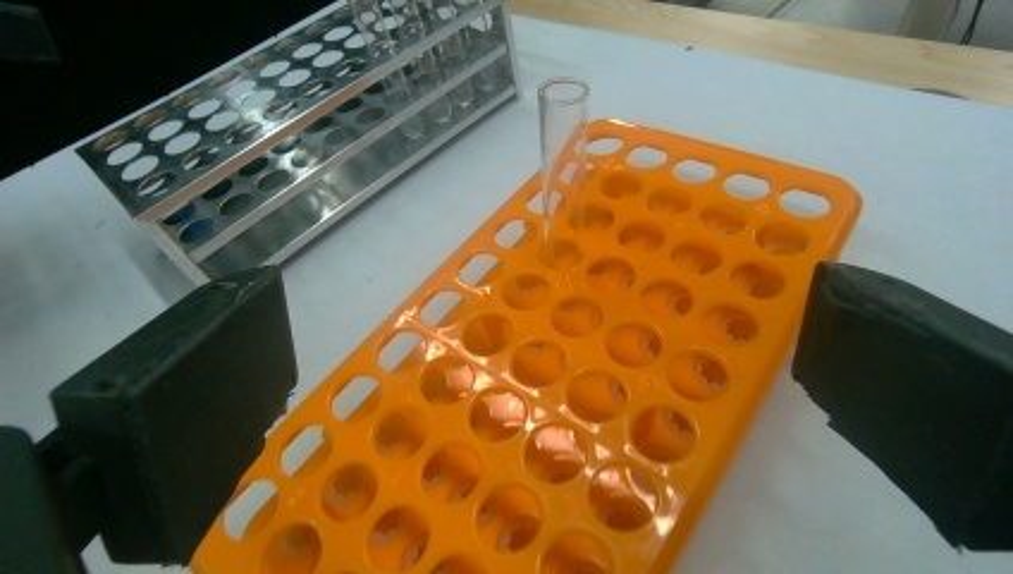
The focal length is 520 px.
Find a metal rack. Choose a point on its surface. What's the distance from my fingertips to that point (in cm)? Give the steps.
Where the fingertips would meet: at (546, 317), depth ≈ 11.2 cm
Metal rack: at (201, 187), depth ≈ 24.4 cm
Ahead = object depth - fingertip depth = 24.4 - 11.2 = 13.2 cm
Right of the fingertips ≈ -15.2 cm
Down from the fingertips ≈ -5.3 cm
Distance = √(ahead² + right² + down²) = √(13.2² + (-15.2)² + (-5.3)²) = 20.8 cm
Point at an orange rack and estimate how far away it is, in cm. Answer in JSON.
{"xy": [512, 443], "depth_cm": 15.6}
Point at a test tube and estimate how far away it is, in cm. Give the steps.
Position in the image: (565, 92)
Opposite edges: (543, 165), (584, 165)
Apparent size = 584 - 543 = 41 px
True size ≈ 1.3 cm
Depth = focal length · true size / apparent size = 520 · 1.3 / 41 = 16.5 cm
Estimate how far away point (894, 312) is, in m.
0.068
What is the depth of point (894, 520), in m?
0.168
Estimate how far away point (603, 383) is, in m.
0.166
